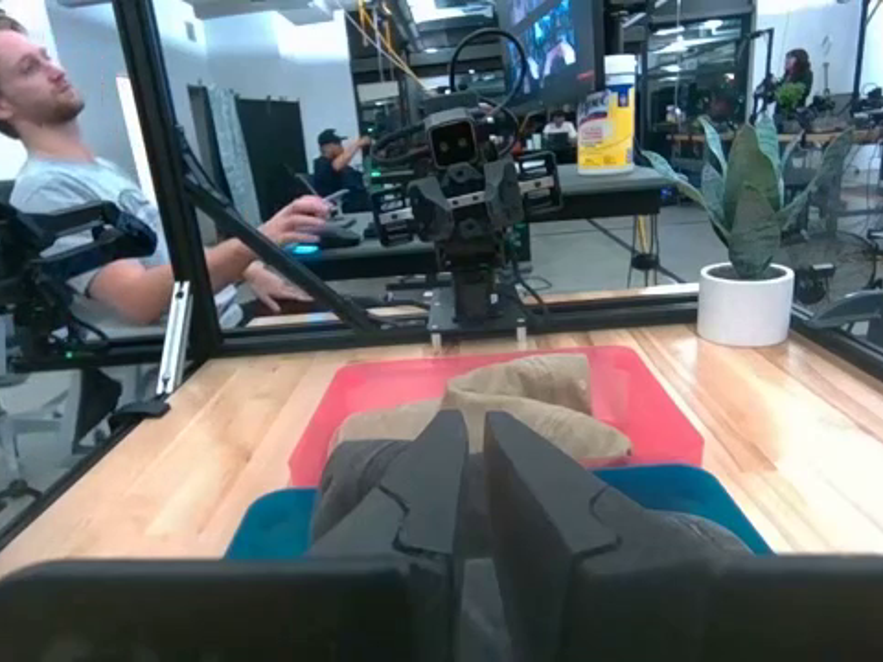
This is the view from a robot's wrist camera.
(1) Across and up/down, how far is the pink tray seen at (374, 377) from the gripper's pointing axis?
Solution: left by 5.4 centimeters, then down by 17.2 centimeters
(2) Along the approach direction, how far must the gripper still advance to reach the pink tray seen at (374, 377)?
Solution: around 39.7 centimeters
